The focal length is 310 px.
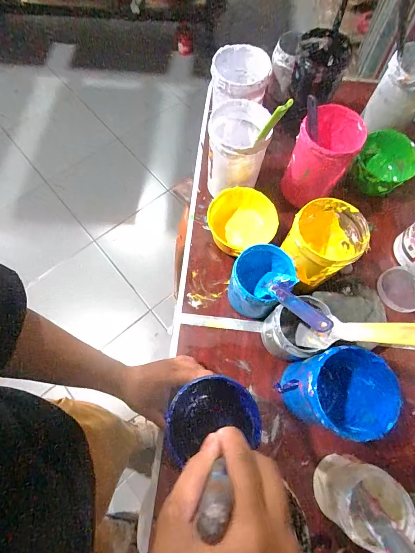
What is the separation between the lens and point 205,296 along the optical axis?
1.713 feet

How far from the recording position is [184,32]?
76.10 inches

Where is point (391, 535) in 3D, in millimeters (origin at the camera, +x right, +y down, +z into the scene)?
(204, 288, 342)

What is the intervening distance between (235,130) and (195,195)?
0.450 feet

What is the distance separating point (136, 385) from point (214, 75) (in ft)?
1.665

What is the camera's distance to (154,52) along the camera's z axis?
1833 millimetres

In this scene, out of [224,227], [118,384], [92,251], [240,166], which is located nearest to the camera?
[118,384]

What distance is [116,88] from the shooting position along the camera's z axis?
1.688 metres

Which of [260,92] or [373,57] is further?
[373,57]

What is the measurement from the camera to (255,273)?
0.502m

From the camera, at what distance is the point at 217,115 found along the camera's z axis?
1.618 feet

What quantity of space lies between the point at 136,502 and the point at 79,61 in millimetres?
2284

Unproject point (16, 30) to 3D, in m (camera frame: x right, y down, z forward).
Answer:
(-1.051, -1.355, 1.690)

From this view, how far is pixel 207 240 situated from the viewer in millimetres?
564

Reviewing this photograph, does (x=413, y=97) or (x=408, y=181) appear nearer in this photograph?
(x=413, y=97)

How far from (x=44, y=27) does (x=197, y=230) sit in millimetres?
1830

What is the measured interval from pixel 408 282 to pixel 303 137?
12.31 inches

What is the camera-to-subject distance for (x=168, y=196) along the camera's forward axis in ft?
4.880

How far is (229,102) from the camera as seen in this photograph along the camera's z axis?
1.562 ft

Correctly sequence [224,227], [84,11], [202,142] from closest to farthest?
[224,227]
[202,142]
[84,11]

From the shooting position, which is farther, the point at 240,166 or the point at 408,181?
the point at 408,181

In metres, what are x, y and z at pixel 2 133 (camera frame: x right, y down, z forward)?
(-1.045, -0.732, 1.567)
